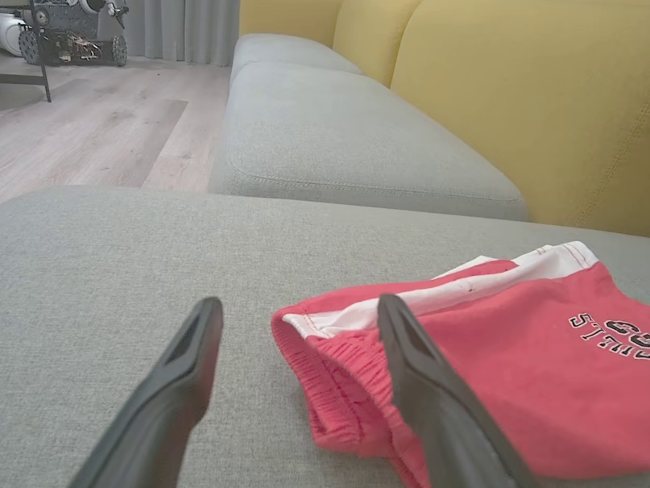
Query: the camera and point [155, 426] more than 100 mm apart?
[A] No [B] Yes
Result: A
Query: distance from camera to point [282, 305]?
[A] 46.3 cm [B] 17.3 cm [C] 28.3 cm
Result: C
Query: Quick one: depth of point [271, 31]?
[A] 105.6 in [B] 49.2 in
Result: A
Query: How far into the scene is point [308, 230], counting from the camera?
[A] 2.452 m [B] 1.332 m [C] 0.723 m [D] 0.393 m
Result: D
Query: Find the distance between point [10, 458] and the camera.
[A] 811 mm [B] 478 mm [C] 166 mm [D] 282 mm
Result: C
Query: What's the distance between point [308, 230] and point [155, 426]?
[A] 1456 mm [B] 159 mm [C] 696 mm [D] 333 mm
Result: D
